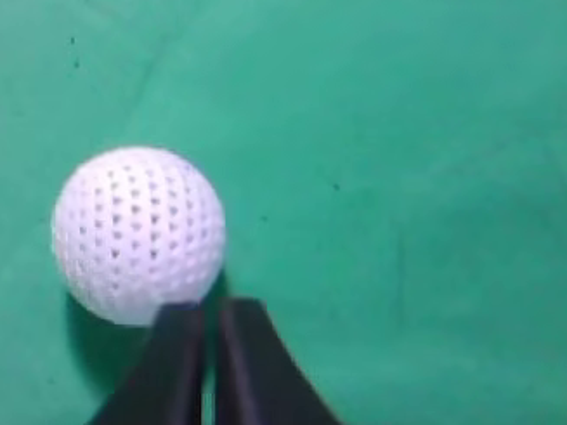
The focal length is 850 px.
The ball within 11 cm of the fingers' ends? Yes.
